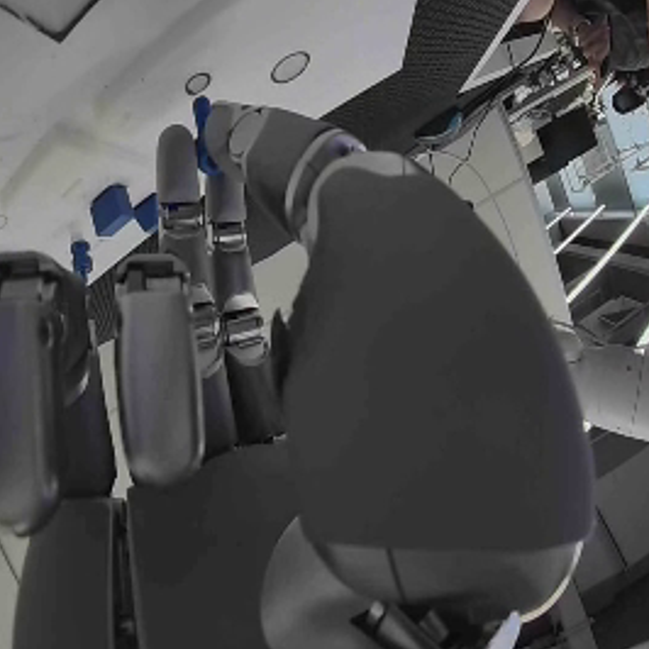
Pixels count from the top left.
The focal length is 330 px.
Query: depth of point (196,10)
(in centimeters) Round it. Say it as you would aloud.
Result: Eight centimetres
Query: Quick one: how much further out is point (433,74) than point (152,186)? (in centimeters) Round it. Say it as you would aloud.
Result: Twelve centimetres
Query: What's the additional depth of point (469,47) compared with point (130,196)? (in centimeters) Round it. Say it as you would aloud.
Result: Nine centimetres
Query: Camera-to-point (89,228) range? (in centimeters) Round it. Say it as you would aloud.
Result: Nineteen centimetres
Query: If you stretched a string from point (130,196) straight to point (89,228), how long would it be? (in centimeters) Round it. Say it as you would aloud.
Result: Four centimetres
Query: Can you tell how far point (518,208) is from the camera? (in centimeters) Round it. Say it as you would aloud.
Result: One hundred forty-two centimetres
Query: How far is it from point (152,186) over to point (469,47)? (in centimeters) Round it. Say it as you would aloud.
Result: Thirty-two centimetres
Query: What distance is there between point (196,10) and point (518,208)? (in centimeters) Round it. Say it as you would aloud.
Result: One hundred seventy centimetres
